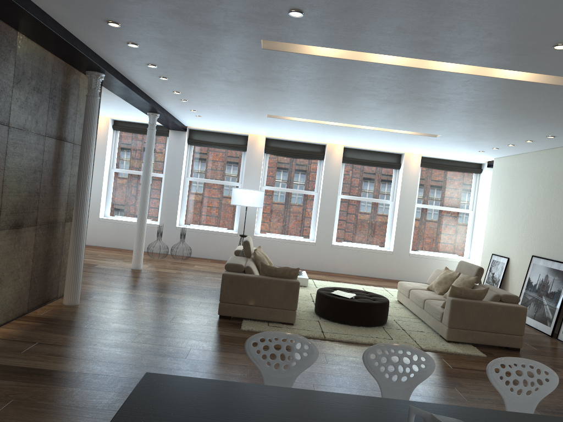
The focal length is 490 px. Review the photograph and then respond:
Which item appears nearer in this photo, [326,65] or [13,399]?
[13,399]

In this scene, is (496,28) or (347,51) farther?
(347,51)

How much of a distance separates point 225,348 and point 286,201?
6.90 metres

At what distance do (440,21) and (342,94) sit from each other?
2688 mm

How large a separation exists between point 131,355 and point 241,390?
8.82 ft

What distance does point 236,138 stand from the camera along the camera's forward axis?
458 inches

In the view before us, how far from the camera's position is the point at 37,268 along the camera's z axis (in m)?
5.59

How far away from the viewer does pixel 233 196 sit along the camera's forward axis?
10.3m

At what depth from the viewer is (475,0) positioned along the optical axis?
10.0ft

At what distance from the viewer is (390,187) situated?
11.8 meters

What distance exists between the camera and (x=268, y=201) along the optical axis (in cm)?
1174

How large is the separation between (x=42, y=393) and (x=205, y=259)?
7.82 metres

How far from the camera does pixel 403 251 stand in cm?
1150

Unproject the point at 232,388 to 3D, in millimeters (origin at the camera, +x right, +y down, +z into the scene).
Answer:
(-226, 816, 2238)

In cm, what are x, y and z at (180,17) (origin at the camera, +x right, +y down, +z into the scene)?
(-82, -158, 398)

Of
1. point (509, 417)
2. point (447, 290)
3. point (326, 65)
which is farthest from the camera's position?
point (447, 290)

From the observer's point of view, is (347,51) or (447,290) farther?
(447,290)

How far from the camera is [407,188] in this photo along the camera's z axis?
11.5 m

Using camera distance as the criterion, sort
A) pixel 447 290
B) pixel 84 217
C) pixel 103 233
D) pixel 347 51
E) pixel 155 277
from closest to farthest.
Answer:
1. pixel 347 51
2. pixel 84 217
3. pixel 447 290
4. pixel 155 277
5. pixel 103 233

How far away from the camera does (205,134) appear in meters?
11.6

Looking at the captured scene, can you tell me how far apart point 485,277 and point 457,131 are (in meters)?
3.73

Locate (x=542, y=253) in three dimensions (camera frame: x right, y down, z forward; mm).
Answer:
(4414, 710, 8231)

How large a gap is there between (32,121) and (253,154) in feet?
21.6
